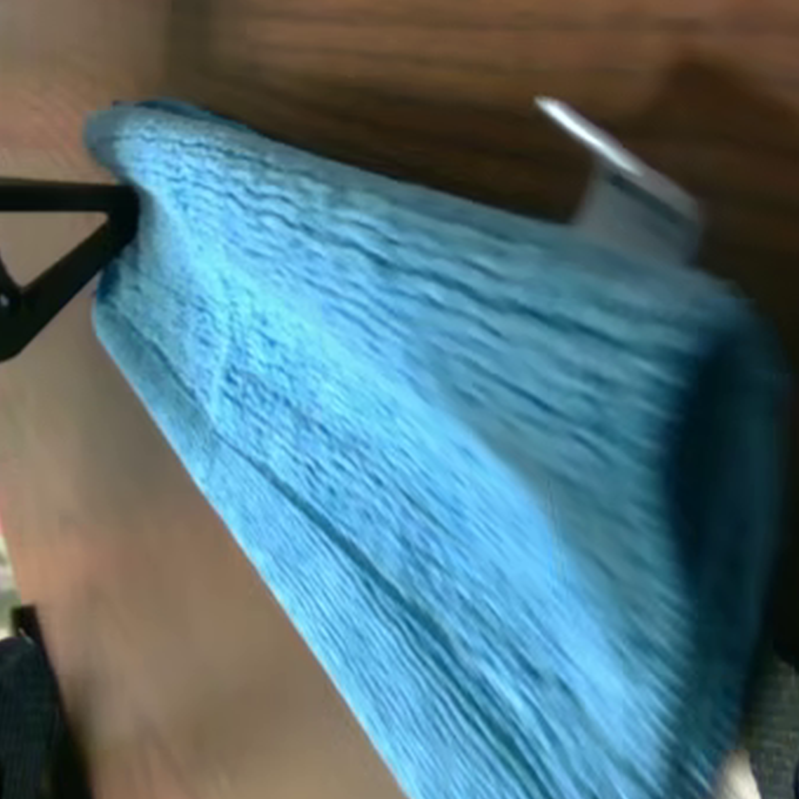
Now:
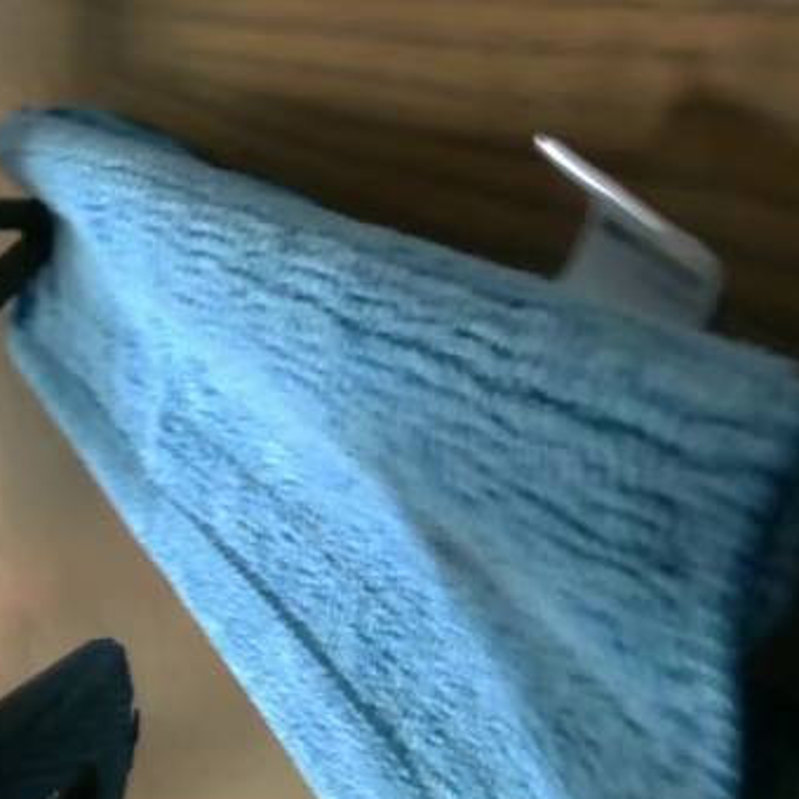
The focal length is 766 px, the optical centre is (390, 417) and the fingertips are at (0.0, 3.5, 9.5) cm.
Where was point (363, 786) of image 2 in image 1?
[401, 681]
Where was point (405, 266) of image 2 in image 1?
[431, 215]
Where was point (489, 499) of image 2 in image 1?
[486, 395]
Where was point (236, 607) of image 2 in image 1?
[285, 537]
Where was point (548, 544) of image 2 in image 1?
[534, 435]
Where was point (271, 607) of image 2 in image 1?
[321, 532]
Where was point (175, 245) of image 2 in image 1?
[244, 207]
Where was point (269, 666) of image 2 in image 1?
[313, 586]
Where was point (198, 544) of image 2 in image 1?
[254, 483]
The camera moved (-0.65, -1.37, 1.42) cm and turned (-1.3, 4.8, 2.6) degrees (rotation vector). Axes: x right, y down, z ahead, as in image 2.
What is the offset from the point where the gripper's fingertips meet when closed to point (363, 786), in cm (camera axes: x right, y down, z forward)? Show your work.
In image 1: (401, 681)
Lens distortion: small
Without the rotation = (401, 681) rotated by (1.3, -4.8, -2.6) degrees = (348, 663)
Shift in y = 663 - 786 = -123 px
Pixels from centre = 663 - 417 = 246 px
Depth = (focal length · move down - pixels from centre · move ahead) / shift = (766 · (-1.37) - 246 · 1.42) / (-123) = (-1049.42 - 349.32) / (-123) = -1398.74 / (-123) = 11.4 cm
Right of the camera = (x - centre x) · depth / focal length = (363 - 390) · 11.4 / 766 = -0.4 cm
Down from the camera = (y - centre y) · depth / focal length = (786 - 417) · 11.4 / 766 = 5.5 cm
From the fingertips = (right, down, depth) - fingertips = (-0.4, 5.5, 11.4) - (0.0, 3.5, 9.5) = (-0.4, 2.0, 1.9) cm
Between the fingers? no
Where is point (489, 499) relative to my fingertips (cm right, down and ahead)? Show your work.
In image 1: (486, 395)
Lens distortion: small
Without the rotation = (486, 395) rotated by (1.3, -4.8, -2.6) degrees = (420, 375)
Shift in y = 375 - 499 = -124 px
Pixels from centre = 375 - 417 = -42 px
Depth = (focal length · move down - pixels from centre · move ahead) / shift = (766 · (-1.37) - (-42) · 1.42) / (-124) = (-1049.42 - (-59.64)) / (-124) = -989.78 / (-124) = 8.0 cm
Right of the camera = (x - centre x) · depth / focal length = (489 - 390) · 8.0 / 766 = 1.0 cm
Down from the camera = (y - centre y) · depth / focal length = (499 - 417) · 8.0 / 766 = 0.9 cm
From the fingertips = (right, down, depth) - fingertips = (1.0, 0.9, 8.0) - (0.0, 3.5, 9.5) = (1.0, -2.6, -1.5) cm
Between the fingers? no
